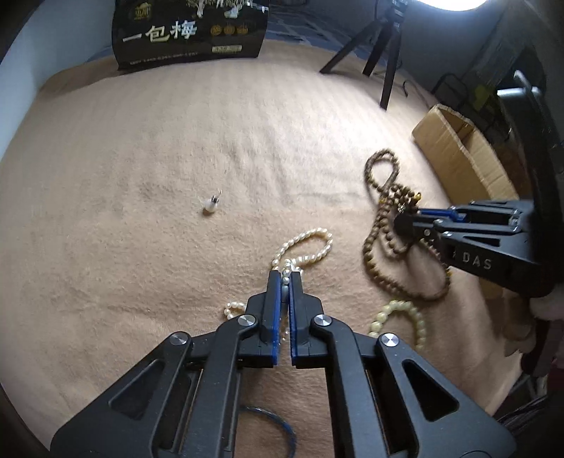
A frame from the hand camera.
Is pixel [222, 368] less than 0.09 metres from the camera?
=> Yes
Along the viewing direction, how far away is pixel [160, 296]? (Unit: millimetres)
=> Roughly 111 millimetres
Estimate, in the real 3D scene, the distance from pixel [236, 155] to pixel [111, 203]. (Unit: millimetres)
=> Roughly 109 millimetres
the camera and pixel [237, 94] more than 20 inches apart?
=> No
